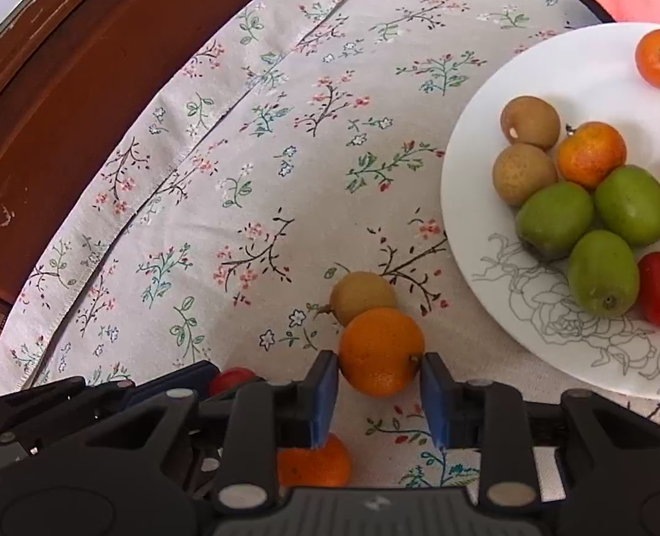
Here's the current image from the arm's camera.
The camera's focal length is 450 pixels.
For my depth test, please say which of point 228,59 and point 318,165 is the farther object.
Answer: point 228,59
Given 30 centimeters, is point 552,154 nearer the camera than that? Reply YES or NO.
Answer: YES
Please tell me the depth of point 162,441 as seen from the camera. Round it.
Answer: around 7 centimeters
